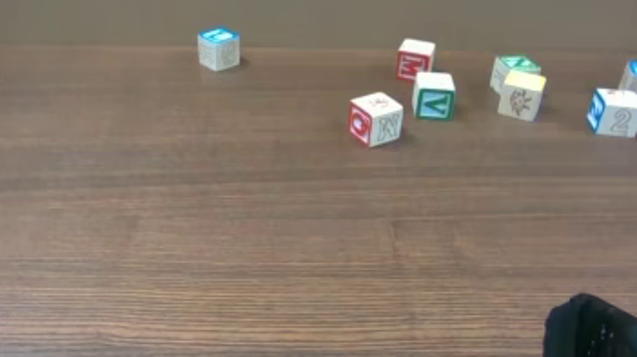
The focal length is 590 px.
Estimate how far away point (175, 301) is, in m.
0.321
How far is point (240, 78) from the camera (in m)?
0.559
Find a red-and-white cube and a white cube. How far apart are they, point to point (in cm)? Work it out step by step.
Red-and-white cube: at (418, 51), depth ≈ 54.6 cm
White cube: at (378, 113), depth ≈ 44.8 cm
Offset in the image plane ≈ 7.8 cm
Depth offset = 54.6 − 44.8 = 9.8 cm
Distance = √(offset in the image plane² + depth offset²) = √(7.8² + 9.8²) = 12.5 cm
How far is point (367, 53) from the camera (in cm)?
61.6
